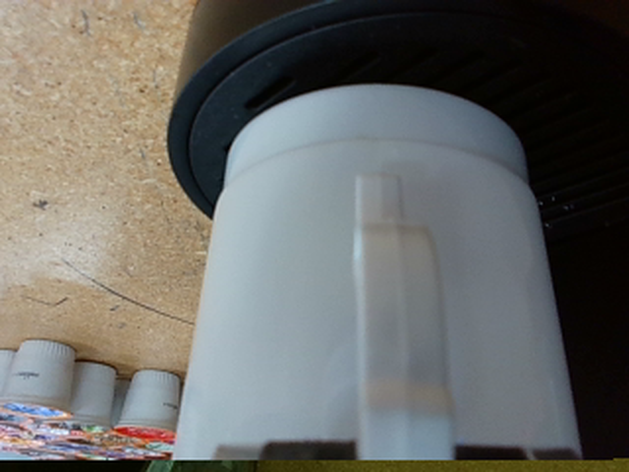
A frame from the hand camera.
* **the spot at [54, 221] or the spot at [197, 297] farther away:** the spot at [197, 297]
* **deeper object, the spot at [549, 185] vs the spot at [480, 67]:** the spot at [549, 185]
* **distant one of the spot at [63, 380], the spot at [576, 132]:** the spot at [63, 380]
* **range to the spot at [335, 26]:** 0.105 m
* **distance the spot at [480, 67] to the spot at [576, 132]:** 0.030 m
